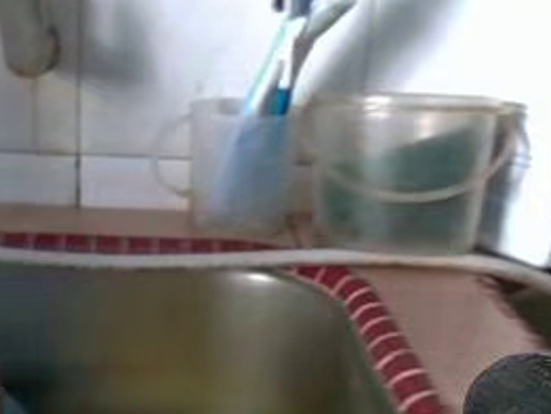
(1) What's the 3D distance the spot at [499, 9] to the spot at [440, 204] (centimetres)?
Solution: 15.5 centimetres
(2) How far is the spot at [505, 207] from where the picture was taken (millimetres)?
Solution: 537 millimetres
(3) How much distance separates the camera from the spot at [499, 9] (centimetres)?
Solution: 57.7 centimetres
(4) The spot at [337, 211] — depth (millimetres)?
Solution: 503 millimetres
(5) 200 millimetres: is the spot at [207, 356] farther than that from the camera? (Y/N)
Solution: Y
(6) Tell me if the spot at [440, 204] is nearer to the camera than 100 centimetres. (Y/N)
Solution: Y
